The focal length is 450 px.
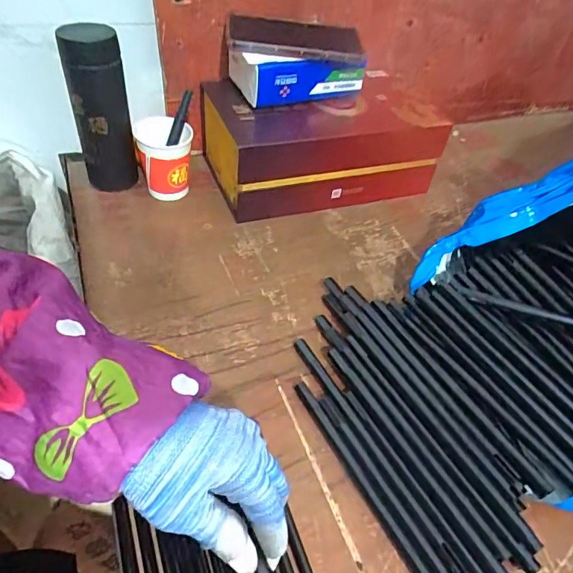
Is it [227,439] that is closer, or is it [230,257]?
[227,439]

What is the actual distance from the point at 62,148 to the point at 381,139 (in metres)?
0.424

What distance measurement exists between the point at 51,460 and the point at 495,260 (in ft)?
1.458

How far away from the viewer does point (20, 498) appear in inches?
21.41

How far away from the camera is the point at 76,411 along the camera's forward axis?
237 mm

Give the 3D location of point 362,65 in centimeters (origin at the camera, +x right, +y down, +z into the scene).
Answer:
(9.6, -27.8, 56.4)

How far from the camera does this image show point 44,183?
54.4 cm

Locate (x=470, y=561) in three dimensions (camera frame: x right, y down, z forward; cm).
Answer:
(13.4, 20.0, 32.8)

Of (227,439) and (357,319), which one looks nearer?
(227,439)

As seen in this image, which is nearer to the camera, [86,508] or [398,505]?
[398,505]

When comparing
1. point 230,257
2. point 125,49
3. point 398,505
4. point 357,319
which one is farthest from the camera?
point 125,49

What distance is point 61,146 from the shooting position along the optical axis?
607 mm

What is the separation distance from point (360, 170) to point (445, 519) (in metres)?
0.417

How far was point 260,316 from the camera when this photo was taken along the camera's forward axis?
477 mm

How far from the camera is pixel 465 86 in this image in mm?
808

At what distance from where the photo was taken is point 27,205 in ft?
1.926

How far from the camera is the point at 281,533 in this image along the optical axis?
0.251m

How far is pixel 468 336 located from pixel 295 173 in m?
0.279

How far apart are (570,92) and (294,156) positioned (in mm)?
700

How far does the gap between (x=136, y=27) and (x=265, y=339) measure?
1.341 ft

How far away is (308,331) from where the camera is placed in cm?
46.9

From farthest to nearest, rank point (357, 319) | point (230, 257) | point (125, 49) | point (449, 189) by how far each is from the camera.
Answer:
point (449, 189) > point (125, 49) > point (230, 257) > point (357, 319)

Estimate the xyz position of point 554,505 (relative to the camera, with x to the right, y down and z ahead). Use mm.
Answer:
(206, 168, 345)
